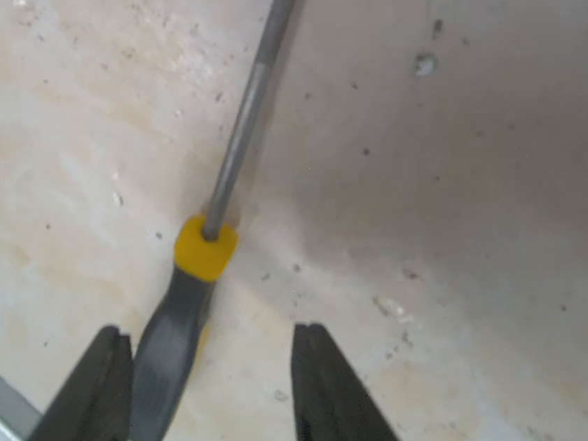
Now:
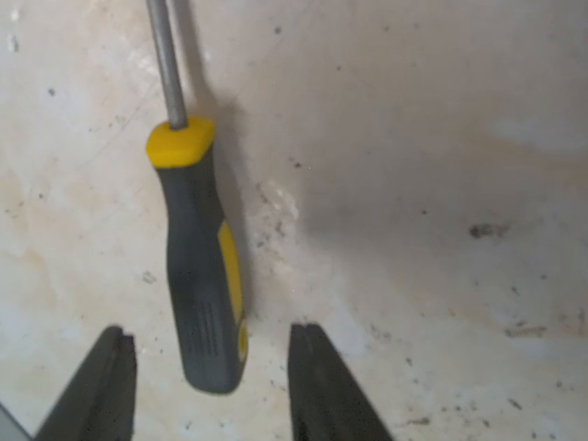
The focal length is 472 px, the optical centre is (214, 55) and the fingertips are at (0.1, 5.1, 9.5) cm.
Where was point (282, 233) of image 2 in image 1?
[410, 342]
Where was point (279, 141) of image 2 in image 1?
[389, 256]
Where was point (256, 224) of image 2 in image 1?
[380, 336]
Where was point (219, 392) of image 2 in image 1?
out of view
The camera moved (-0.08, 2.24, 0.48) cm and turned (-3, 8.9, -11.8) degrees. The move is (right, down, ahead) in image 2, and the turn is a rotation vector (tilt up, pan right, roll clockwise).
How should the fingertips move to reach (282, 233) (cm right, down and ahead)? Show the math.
Match in image 1: (410, 342)
Lens distortion: small
Corrected for the turn = (410, 342) rotated by (3, -8.9, 11.8) degrees = (270, 323)
Shift in y = 323 − 233 = 90 px
Pixels from centre = 323 − 55 = 268 px
Depth = (focal length × move down − pixels from centre × move ahead) ÷ shift = (472 × 2.24 − 268 × 0.48) ÷ 90 = (1057.28 − 128.64) ÷ 90 = 928.64 ÷ 90 = 10.3 cm
Right of the camera ≈ 1.5 cm
Down from the camera ≈ 3.6 cm
From the fingertips = (right, down, depth) − fingertips = (1.5, 3.6, 10.3) − (0.1, 5.1, 9.5) = (1.4, -1.5, 0.8) cm
Between the fingers? maybe
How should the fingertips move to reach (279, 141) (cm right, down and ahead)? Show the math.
Match in image 1: (389, 256)
Lens distortion: small
Corrected for the turn = (389, 256) rotated by (3, -8.9, 11.8) degrees = (268, 243)
Shift in y = 243 − 141 = 102 px
Pixels from centre = 243 − 55 = 188 px
Depth = (focal length × move down − pixels from centre × move ahead) ÷ shift = (472 × 2.24 − 188 × 0.48) ÷ 102 = (1057.28 − 90.24) ÷ 102 = 967.04 ÷ 102 = 9.5 cm
Right of the camera = (x − centre x) × depth ÷ focal length = (279 − 214) × 9.5 ÷ 472 = 1.3 cm
Down from the camera = (y − centre y) × depth ÷ focal length = (141 − 55) × 9.5 ÷ 472 = 1.7 cm
From the fingertips = (right, down, depth) − fingertips = (1.3, 1.7, 9.5) − (0.1, 5.1, 9.5) = (1.2, -3.4, 0.0) cm
Between the fingers? no
